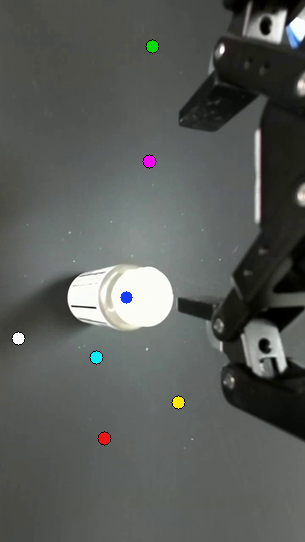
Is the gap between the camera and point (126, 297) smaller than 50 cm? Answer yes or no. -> yes
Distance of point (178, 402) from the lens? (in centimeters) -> approx. 34.7 cm
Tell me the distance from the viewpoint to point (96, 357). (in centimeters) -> approx. 30.1 cm
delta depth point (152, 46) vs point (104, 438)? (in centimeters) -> approx. 7.2 cm
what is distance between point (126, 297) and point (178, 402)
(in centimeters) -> approx. 20.1 cm
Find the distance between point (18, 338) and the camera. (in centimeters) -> approx. 26.5 cm
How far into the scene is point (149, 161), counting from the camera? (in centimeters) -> approx. 35.3 cm
